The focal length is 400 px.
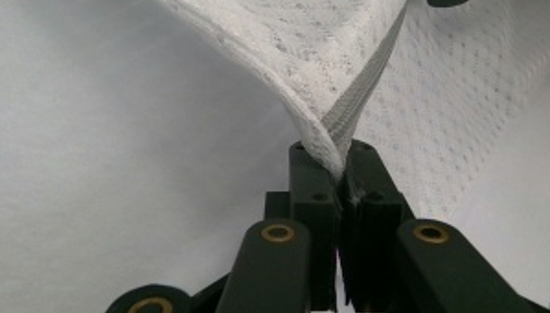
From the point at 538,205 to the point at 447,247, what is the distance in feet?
0.481

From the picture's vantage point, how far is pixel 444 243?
0.068m

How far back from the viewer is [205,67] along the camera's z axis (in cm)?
12.6

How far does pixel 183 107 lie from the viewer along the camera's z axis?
120 millimetres

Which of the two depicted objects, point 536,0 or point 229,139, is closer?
point 229,139

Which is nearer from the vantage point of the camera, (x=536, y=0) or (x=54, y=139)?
(x=54, y=139)

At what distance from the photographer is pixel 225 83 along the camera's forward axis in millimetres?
128

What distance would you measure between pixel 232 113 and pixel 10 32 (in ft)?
0.203

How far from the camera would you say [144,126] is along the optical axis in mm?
114

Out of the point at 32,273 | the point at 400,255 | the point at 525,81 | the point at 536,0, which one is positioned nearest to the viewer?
the point at 400,255

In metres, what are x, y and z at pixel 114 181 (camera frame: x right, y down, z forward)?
(-0.042, 0.007, 0.107)

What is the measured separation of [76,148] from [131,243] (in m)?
0.029

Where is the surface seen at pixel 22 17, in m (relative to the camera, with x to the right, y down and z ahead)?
(-0.067, -0.037, 0.108)

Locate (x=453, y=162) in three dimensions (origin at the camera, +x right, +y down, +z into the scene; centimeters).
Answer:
(7.3, 0.3, 16.1)

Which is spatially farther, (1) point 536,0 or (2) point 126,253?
(1) point 536,0

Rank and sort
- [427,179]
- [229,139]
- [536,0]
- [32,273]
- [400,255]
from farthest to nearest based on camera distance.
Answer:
[536,0] > [427,179] > [229,139] > [32,273] > [400,255]

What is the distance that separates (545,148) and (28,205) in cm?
21.6

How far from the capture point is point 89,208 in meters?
0.102

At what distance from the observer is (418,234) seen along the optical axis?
0.230 feet

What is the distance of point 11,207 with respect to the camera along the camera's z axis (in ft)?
0.313

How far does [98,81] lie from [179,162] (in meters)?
0.031

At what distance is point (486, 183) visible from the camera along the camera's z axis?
0.168 metres

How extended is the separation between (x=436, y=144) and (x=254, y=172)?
80 millimetres
